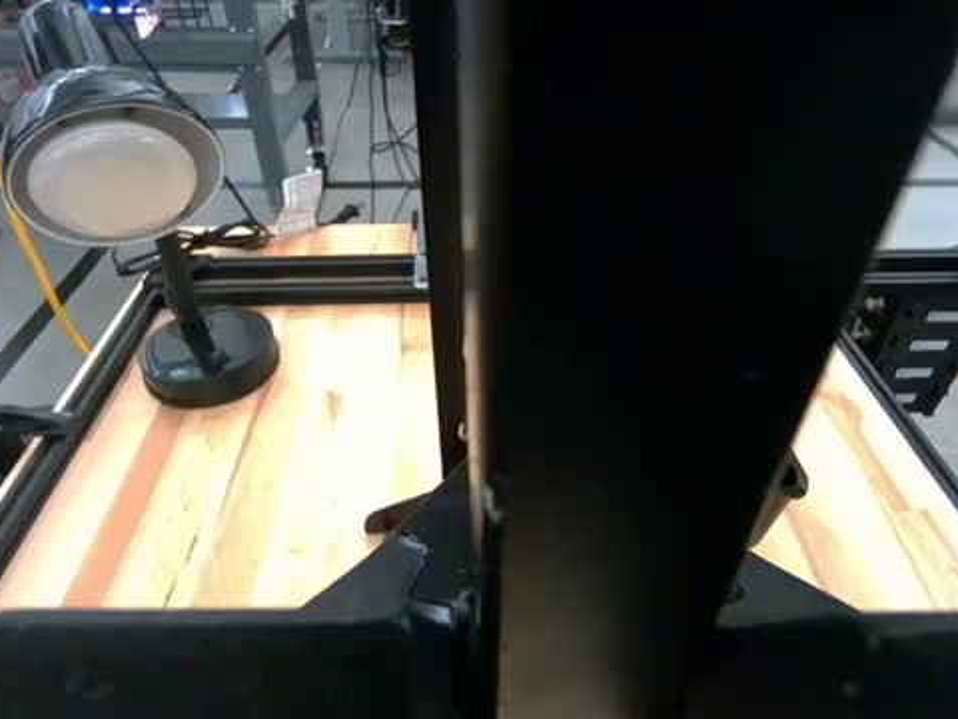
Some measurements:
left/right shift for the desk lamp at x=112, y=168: left by 25.1 centimetres
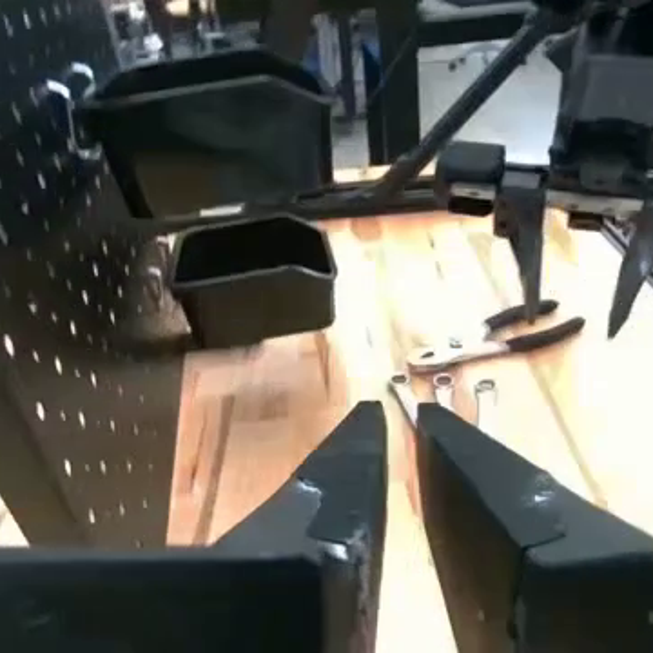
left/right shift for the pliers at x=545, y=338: right by 13.5 centimetres
